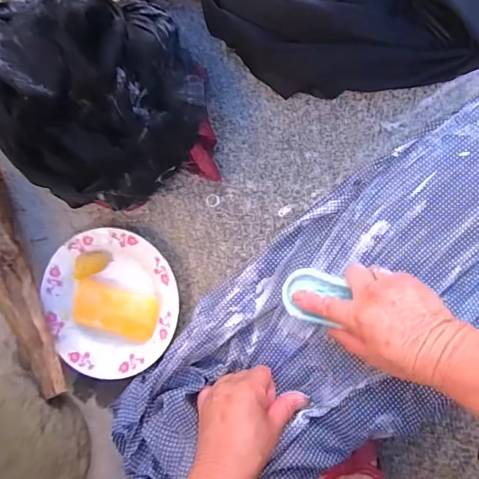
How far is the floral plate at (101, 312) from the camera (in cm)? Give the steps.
Opposite edges: (109, 227), (109, 380)
True size: about 18.0 cm
Apparent size = 380 - 227 = 153 px
Focal length: about 380 px
Depth = focal length * true size / apparent size = 380 * 18.0 / 153 = 44.7 cm
